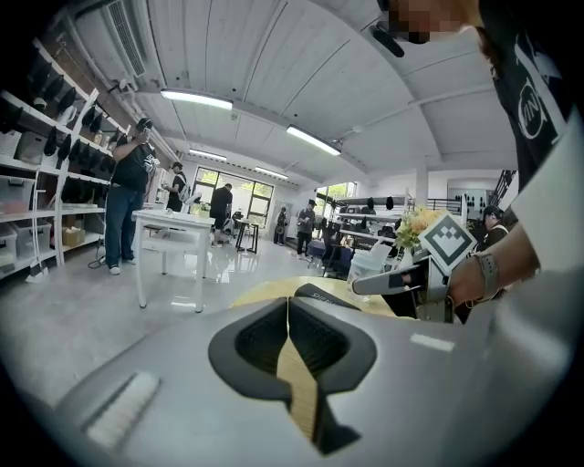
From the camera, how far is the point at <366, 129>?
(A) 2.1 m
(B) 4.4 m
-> A
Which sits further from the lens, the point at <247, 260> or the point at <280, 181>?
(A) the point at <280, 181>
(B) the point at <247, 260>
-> A
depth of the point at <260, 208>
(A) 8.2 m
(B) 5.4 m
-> B
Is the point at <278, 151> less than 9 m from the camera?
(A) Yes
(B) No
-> A
